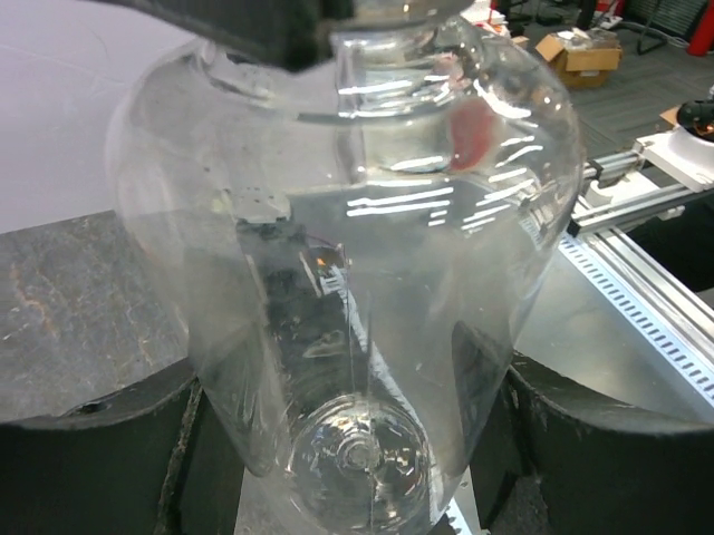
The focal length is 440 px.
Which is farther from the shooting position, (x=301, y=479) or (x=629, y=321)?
(x=629, y=321)

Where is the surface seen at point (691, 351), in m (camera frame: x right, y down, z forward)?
(0.433, 0.109, 0.571)

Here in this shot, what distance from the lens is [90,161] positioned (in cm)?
72.0

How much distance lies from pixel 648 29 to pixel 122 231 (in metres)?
3.794

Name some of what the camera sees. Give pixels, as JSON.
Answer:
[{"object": "clear bottle", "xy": [357, 258]}]

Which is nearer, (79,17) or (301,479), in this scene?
(301,479)

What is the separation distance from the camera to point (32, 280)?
2.113 ft

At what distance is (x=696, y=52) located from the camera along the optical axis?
2.893 m

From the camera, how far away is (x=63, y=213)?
2.494ft

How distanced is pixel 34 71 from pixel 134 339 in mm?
407

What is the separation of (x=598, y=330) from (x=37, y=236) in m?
0.871

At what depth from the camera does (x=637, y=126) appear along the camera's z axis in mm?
2306

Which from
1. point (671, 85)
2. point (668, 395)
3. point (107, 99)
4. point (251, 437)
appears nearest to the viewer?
point (251, 437)

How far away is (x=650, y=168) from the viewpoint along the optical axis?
0.818 m

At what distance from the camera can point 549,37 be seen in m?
2.637

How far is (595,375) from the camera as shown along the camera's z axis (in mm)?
546

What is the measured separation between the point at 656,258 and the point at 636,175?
0.625ft

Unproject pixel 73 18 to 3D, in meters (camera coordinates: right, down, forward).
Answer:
(-0.393, -0.340, 0.585)
